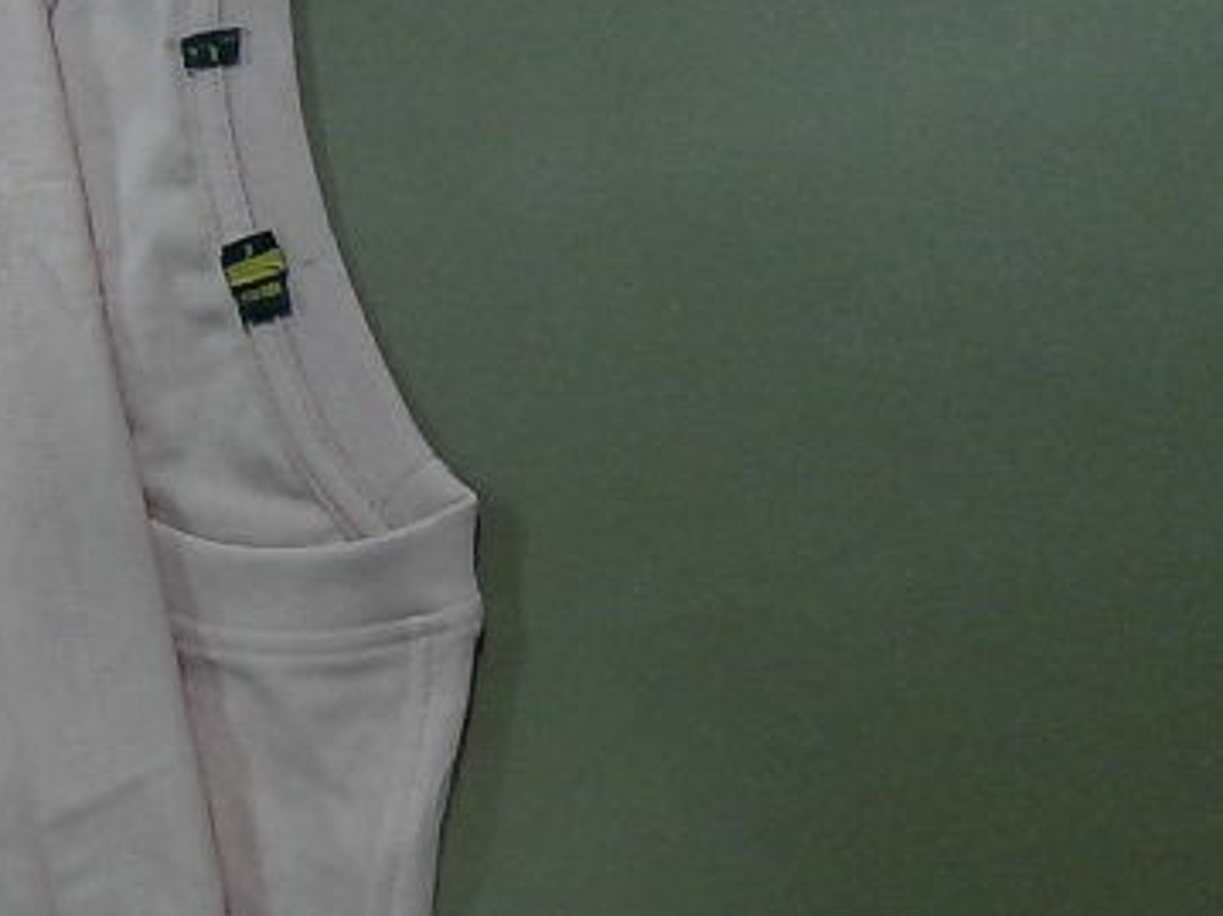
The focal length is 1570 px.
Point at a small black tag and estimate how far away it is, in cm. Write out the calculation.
Pixel: (253, 263)
Opposite edges: (245, 237), (272, 317)
Apparent size = √((272 - 245)² + (317 - 237)²) = 84 px
Physical size ≈ 1.7 cm
Distance = focal length × physical size / apparent size = 1570 × 1.7 / 84 = 31.8 cm
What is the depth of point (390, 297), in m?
0.307
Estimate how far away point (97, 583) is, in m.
0.313
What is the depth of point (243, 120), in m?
0.321
